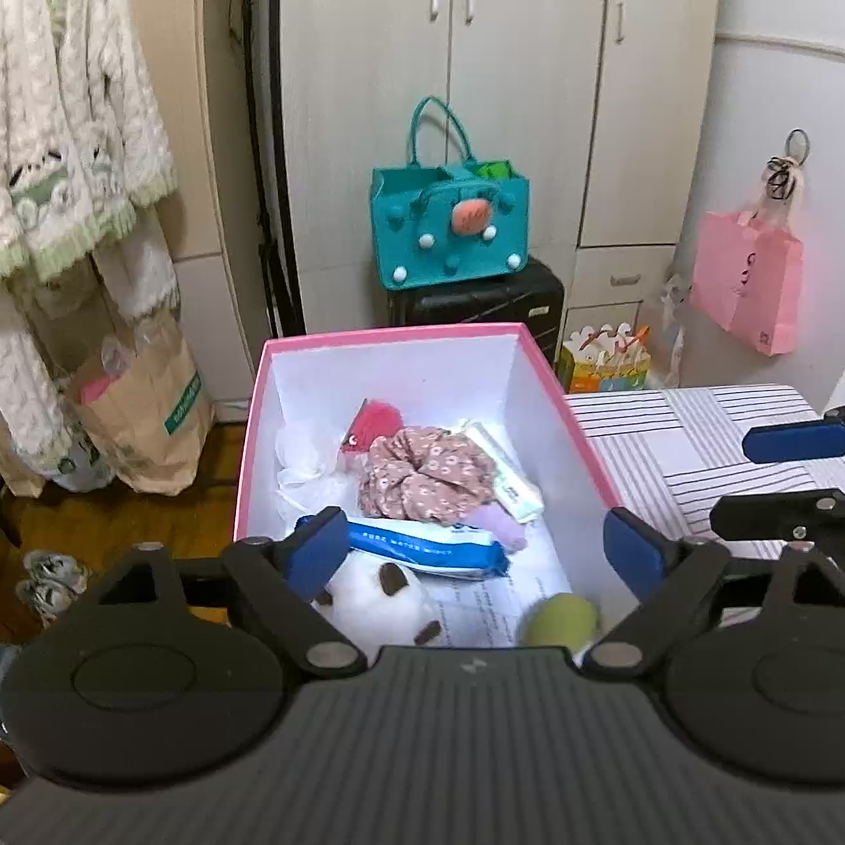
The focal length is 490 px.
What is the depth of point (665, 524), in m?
0.375
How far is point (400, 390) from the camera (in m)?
0.399
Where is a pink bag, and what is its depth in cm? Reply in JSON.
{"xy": [749, 256], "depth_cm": 94.3}
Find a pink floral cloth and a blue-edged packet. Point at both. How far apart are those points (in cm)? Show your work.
Pink floral cloth: at (420, 473), depth ≈ 29.7 cm
Blue-edged packet: at (427, 546), depth ≈ 27.0 cm
Difference in the image plane ≈ 4.0 cm
Depth difference = 29.7 - 27.0 = 2.7 cm
Total distance = sqrt(difference in the image plane^2 + depth difference^2) = sqrt(4.0^2 + 2.7^2) = 4.8 cm
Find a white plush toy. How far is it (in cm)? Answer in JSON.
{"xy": [373, 600], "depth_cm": 23.9}
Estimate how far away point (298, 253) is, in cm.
97.5
